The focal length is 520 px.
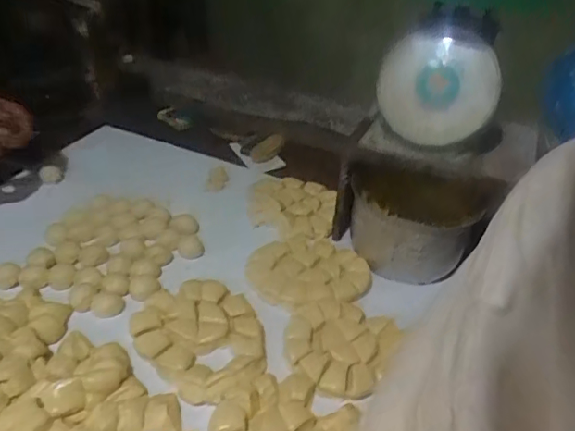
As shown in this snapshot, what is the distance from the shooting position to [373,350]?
30.80 inches

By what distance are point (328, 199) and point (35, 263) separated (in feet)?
1.858

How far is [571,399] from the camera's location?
0.818ft

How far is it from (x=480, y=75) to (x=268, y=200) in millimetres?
459

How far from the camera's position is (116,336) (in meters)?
0.803

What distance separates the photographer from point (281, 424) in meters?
0.689

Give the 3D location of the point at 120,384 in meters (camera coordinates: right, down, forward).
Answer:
(-0.227, 0.230, 0.710)

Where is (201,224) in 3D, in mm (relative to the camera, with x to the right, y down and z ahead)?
(-172, 18, 1043)

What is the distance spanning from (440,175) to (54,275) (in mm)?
690

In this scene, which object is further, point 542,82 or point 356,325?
point 542,82

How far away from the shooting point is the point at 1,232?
110.6cm

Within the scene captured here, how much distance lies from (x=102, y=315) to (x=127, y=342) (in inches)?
3.41

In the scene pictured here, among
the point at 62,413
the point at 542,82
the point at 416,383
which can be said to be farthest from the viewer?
the point at 542,82

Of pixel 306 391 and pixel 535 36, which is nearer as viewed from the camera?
pixel 306 391

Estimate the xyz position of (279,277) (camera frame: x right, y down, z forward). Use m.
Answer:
(-0.014, 0.107, 0.904)

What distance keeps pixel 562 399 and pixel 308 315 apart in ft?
1.973

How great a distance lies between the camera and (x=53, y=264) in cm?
91.4

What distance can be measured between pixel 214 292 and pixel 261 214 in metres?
0.219

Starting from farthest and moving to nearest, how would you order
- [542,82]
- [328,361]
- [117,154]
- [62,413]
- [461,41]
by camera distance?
[117,154] → [542,82] → [461,41] → [328,361] → [62,413]

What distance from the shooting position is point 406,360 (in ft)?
1.328

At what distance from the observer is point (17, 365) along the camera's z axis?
2.335ft

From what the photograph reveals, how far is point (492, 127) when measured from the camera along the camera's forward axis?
2.997ft
